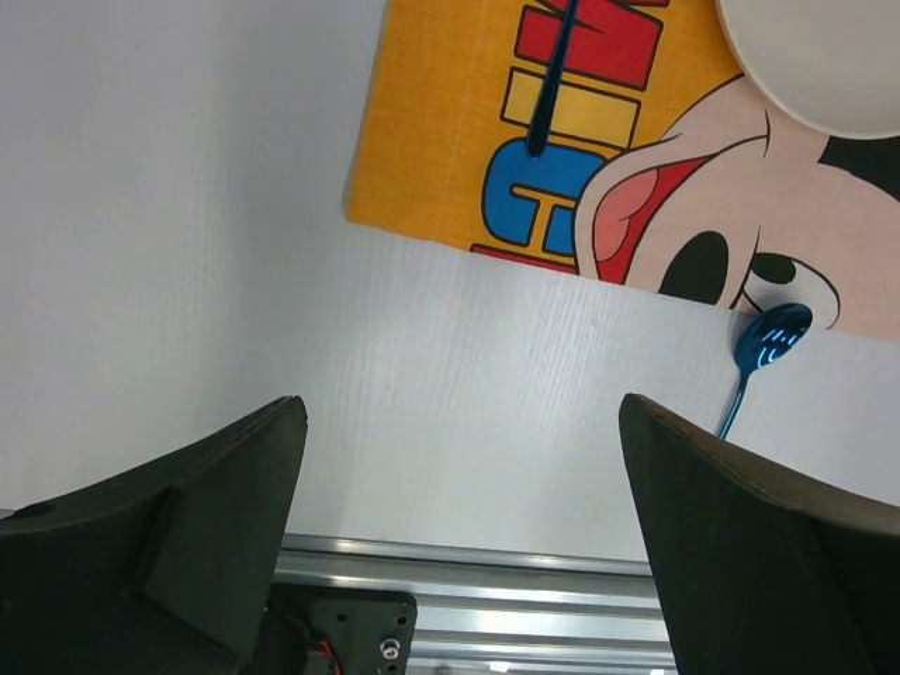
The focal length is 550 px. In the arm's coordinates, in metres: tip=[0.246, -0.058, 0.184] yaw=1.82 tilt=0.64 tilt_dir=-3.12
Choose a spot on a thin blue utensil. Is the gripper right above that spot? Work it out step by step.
Thin blue utensil: pixel (542, 120)
Spot straight below the gripper: (413, 298)
Offset right in the image: about 0.070 m
Offset up in the image: about 0.095 m
Image right, in the arm's axes = (cos(yaw), sin(yaw)) = (cos(1.82), sin(1.82)) = (-0.247, 0.969)
Image up, in the arm's axes = (-sin(yaw), cos(yaw)) = (-0.969, -0.247)
Move = offset right * image right + offset up * image up = 0.070 * (-0.247, 0.969) + 0.095 * (-0.969, -0.247) = (-0.109, 0.044) m
New position = tip + move = (0.246, -0.058) + (-0.109, 0.044) = (0.137, -0.014) m
Distance to move = sqrt((-0.109)^2 + 0.044^2) = 0.118 m
Lined up (within 0.02 m)? 0.118 >= 0.02, so no
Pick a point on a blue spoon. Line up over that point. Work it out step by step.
Blue spoon: pixel (774, 333)
Spot straight below the gripper: (413, 298)
Offset right in the image: about 0.217 m
Offset up in the image: about -0.026 m
Image right, in the arm's axes = (cos(yaw), sin(yaw)) = (cos(1.82), sin(1.82)) = (-0.247, 0.969)
Image up, in the arm's axes = (-sin(yaw), cos(yaw)) = (-0.969, -0.247)
Move = offset right * image right + offset up * image up = 0.217 * (-0.247, 0.969) + (-0.026) * (-0.969, -0.247) = (-0.028, 0.217) m
New position = tip + move = (0.246, -0.058) + (-0.028, 0.217) = (0.218, 0.159) m
Distance to move = sqrt((-0.028)^2 + 0.217^2) = 0.219 m
Lined up already (within 0.02 m)? 0.219 >= 0.02, so no
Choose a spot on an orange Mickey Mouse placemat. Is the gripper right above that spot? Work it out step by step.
Orange Mickey Mouse placemat: pixel (677, 186)
Spot straight below the gripper: (413, 298)
Offset right in the image: about 0.151 m
Offset up in the image: about 0.061 m
Image right, in the arm's axes = (cos(yaw), sin(yaw)) = (cos(1.82), sin(1.82)) = (-0.247, 0.969)
Image up, in the arm's axes = (-sin(yaw), cos(yaw)) = (-0.969, -0.247)
Move = offset right * image right + offset up * image up = 0.151 * (-0.247, 0.969) + 0.061 * (-0.969, -0.247) = (-0.096, 0.131) m
New position = tip + move = (0.246, -0.058) + (-0.096, 0.131) = (0.150, 0.073) m
Distance to move = sqrt((-0.096)^2 + 0.131^2) = 0.162 m
Lined up (within 0.02 m)? 0.162 >= 0.02, so no
